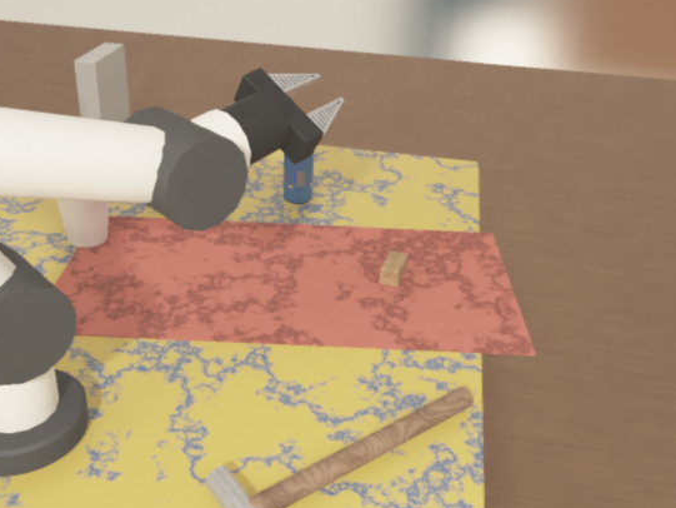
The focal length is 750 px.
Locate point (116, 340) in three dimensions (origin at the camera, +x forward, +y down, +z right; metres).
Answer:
(0.961, 0.110, -0.282)

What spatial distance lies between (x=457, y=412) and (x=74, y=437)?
418 mm

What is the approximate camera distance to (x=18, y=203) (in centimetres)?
126.5

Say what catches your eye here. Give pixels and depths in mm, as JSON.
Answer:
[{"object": "hammer", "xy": [319, 476], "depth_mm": 758}, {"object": "block", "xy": [392, 269], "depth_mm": 1083}]

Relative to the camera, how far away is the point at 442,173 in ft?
4.764

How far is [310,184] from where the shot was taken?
1299mm

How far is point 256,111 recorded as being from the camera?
0.829m

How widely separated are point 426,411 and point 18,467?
42.7 centimetres

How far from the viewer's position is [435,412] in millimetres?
843

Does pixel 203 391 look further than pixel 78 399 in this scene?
Yes

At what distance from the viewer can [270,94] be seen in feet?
2.854

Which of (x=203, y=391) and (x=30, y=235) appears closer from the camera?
(x=203, y=391)

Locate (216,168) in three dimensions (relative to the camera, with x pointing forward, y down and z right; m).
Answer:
(0.760, -0.088, -0.124)

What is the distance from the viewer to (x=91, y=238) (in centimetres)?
114.1

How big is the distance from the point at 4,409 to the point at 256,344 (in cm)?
31.5

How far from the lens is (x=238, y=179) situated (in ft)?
2.583

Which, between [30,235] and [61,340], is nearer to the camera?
[61,340]

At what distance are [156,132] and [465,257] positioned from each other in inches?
23.15
